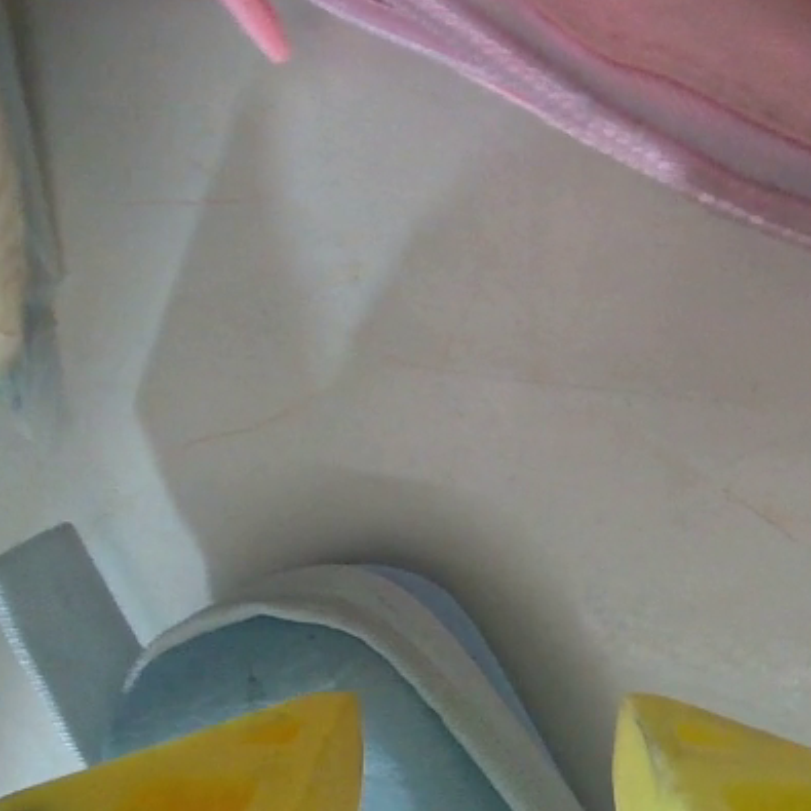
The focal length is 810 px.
gripper tip distance to the grey-blue pouch located at (263,684): 5.4 centimetres.
